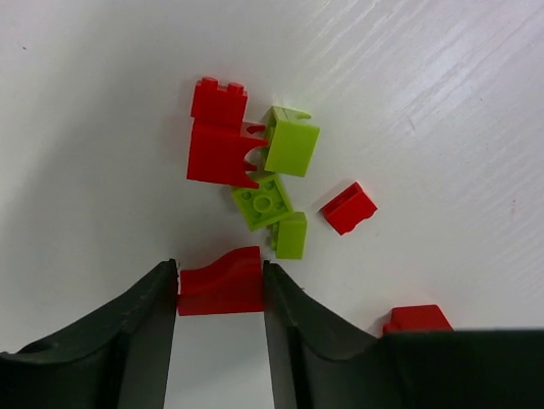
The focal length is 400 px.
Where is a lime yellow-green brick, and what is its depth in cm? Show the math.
Position in the image: (290, 136)
Endpoints: (284, 172), (296, 110)
Size in the image = √((296 - 284)² + (172 - 110)²) = 63 px
Actual size ≈ 1.9 cm
Distance from the camera = focal length · actual size / size in the image = 400 · 1.9 / 63 = 12.1 cm
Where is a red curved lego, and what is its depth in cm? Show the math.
Position in the image: (225, 287)
Endpoints: (218, 260), (221, 313)
Size in the image = √((221 - 218)² + (313 - 260)²) = 53 px
Actual size ≈ 2.0 cm
Distance from the camera = focal length · actual size / size in the image = 400 · 2.0 / 53 = 15.1 cm
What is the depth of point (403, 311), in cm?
16.5
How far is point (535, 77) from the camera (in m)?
0.121
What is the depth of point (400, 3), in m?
0.111
